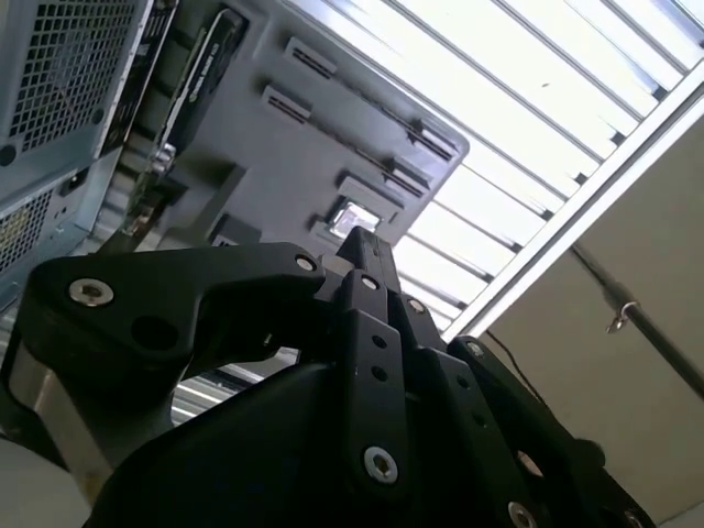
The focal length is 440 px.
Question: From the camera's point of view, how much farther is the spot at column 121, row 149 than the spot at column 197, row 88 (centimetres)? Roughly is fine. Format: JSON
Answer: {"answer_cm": 10}

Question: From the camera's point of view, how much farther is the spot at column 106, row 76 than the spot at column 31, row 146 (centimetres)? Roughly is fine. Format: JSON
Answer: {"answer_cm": 4}

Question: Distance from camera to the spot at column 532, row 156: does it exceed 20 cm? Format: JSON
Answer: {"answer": true}

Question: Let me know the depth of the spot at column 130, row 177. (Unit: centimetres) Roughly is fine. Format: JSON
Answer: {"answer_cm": 37}

